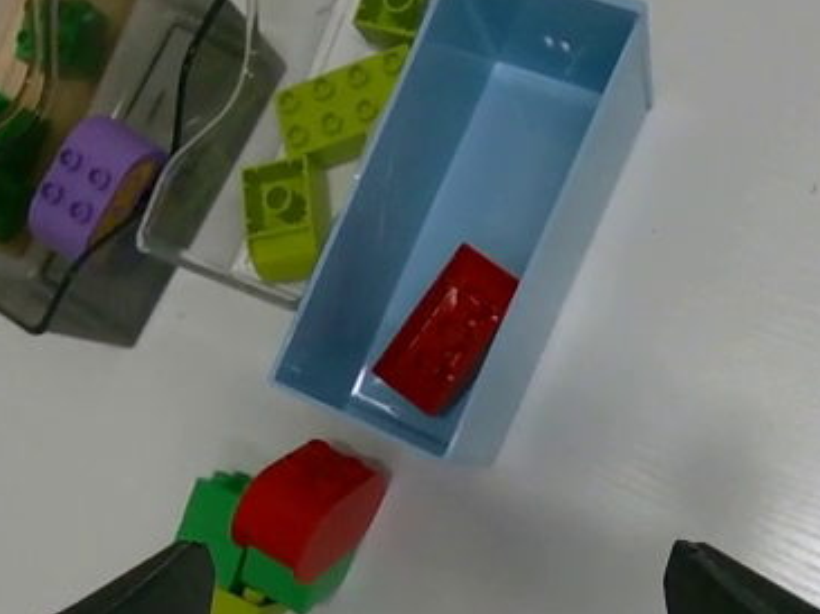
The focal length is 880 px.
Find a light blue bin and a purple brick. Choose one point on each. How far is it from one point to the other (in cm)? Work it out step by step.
Light blue bin: at (498, 149), depth ≈ 37.2 cm
Purple brick: at (106, 166), depth ≈ 36.5 cm
Gap across the image ≈ 16.4 cm
Depth gap = 37.2 − 36.5 = 0.7 cm
Straight-line distance = √(gap across the image² + depth gap²) = √(16.4² + 0.7²) = 16.4 cm
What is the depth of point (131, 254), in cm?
37.8
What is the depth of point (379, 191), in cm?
33.0
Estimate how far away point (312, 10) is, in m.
0.40
